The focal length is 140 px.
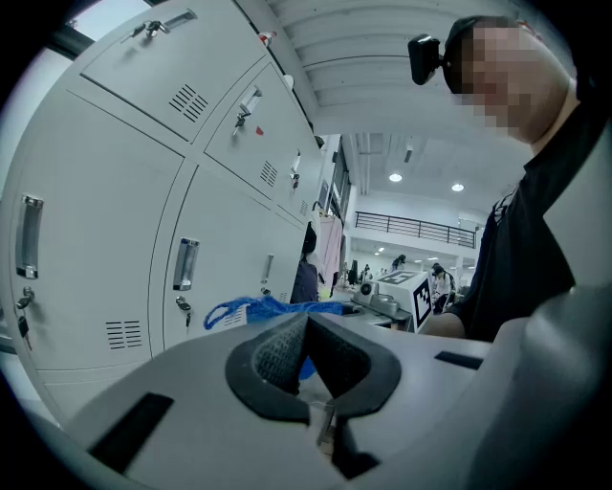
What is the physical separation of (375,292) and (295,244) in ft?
1.698

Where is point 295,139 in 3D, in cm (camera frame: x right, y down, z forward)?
(-4.4, -43.0, 51.8)

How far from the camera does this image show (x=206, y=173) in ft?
0.827

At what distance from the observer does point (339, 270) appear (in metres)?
1.696

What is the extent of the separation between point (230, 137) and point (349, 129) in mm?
1550

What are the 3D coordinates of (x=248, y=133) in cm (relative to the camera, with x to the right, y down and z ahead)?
(-15.7, -29.7, 31.8)

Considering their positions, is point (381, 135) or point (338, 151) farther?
point (381, 135)

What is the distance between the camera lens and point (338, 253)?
4.756 ft

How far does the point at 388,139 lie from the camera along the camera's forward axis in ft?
11.125

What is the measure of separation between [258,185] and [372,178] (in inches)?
237.41

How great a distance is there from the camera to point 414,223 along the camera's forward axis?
478.1 cm

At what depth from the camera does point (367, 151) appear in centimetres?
403.9

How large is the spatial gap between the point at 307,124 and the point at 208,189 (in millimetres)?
580

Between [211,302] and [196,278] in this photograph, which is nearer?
[196,278]

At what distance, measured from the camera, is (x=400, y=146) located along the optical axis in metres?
3.465

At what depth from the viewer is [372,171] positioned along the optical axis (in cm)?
481.0

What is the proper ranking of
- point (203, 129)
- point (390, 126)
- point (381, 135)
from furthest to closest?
point (381, 135), point (390, 126), point (203, 129)

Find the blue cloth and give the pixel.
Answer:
(264, 309)
